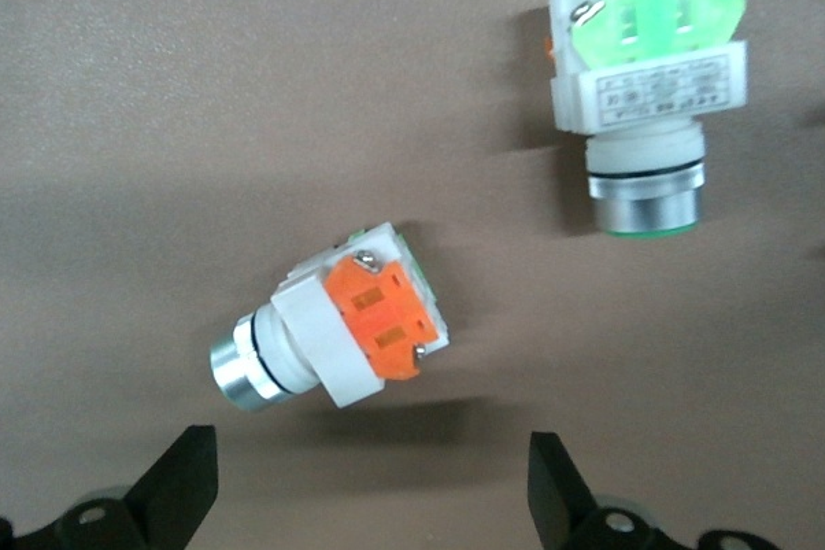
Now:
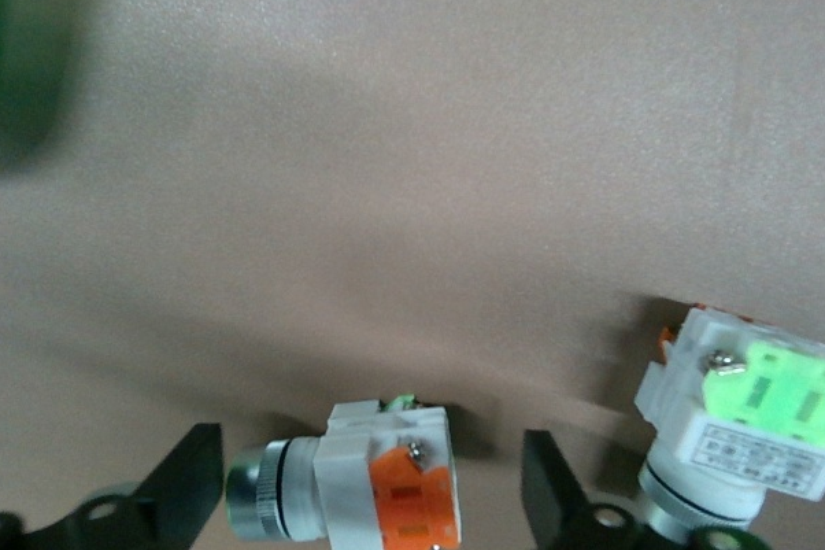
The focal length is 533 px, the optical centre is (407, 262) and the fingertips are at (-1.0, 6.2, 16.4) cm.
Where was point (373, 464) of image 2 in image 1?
[327, 282]
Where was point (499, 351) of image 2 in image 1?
[410, 145]
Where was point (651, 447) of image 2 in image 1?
[586, 156]
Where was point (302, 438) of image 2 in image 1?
[266, 304]
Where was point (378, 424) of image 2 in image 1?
[329, 256]
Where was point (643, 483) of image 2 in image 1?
[595, 193]
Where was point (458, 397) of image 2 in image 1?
[405, 213]
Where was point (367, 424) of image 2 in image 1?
[320, 262]
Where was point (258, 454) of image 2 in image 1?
[233, 335]
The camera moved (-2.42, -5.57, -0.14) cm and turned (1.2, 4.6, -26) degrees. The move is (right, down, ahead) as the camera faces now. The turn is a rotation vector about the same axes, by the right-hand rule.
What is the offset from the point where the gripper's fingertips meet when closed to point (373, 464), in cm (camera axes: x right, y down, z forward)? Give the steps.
Same point in image 1: (327, 282)
Lens distortion: small
Corrected for the turn = (327, 282) rotated by (-1.2, -4.6, 26) degrees = (281, 246)
Parallax in y = 246 - 464 = -218 px
Pixels from centre = 246 - 262 = -16 px
Depth = (focal length * move down - pixels from centre * move ahead) / parallax = (533 * (-5.57) - (-16) * (-0.14)) / (-218) = (-2968.81 - 2.24) / (-218) = -2971.05 / (-218) = 13.6 cm
Right of the camera = (x - centre x) * depth / focal length = (373 - 407) * 13.6 / 533 = -0.9 cm
Down from the camera = (y - centre y) * depth / focal length = (464 - 262) * 13.6 / 533 = 5.2 cm
Offset = (right, down, depth) - fingertips = (-0.9, 5.2, 13.6) - (-1.0, 6.2, 16.4) = (0.1, -1.0, -2.8) cm
Between the fingers? maybe
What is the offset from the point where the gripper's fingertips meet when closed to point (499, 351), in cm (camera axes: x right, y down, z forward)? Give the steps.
Same point in image 1: (410, 145)
Lens distortion: small
Corrected for the turn = (410, 145) rotated by (-1.2, -4.6, 26) degrees = (417, 160)
Parallax in y = 160 - 351 = -191 px
Pixels from centre = 160 - 262 = -102 px
Depth = (focal length * move down - pixels from centre * move ahead) / parallax = (533 * (-5.57) - (-102) * (-0.14)) / (-191) = (-2968.81 - 14.28) / (-191) = -2983.09 / (-191) = 15.6 cm
Right of the camera = (x - centre x) * depth / focal length = (499 - 407) * 15.6 / 533 = 2.7 cm
Down from the camera = (y - centre y) * depth / focal length = (351 - 262) * 15.6 / 533 = 2.6 cm
Offset = (right, down, depth) - fingertips = (2.7, 2.6, 15.6) - (-1.0, 6.2, 16.4) = (3.7, -3.6, -0.8) cm
Between the fingers? no
